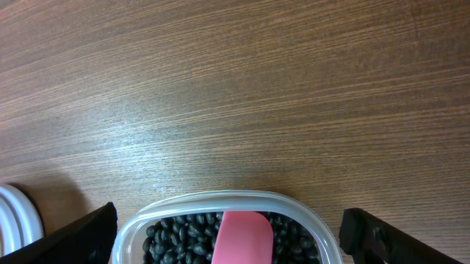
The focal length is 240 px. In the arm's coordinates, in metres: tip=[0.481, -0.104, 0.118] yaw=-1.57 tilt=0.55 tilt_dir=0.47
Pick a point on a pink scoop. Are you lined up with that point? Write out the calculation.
Pink scoop: pixel (244, 243)
Spot straight below the gripper: (257, 190)
Gap right in the image ≈ -0.007 m
Gap up in the image ≈ -0.031 m
Image right, in the arm's axes = (cos(yaw), sin(yaw)) = (cos(-1.57), sin(-1.57)) = (0.001, -1.000)
Image up, in the arm's axes = (-sin(yaw), cos(yaw)) = (1.000, 0.001)
Move = gap right × image right + gap up × image up = -0.007 × (0.001, -1.000) + (-0.031) × (1.000, 0.001) = (-0.031, 0.007) m
New position = tip + move = (0.481, -0.104) + (-0.031, 0.007) = (0.450, -0.097) m
Length of the move = √((-0.031)² + 0.007²) = 0.032 m
Lined up (within 0.02 m)? 0.032 ≥ 0.02, so no
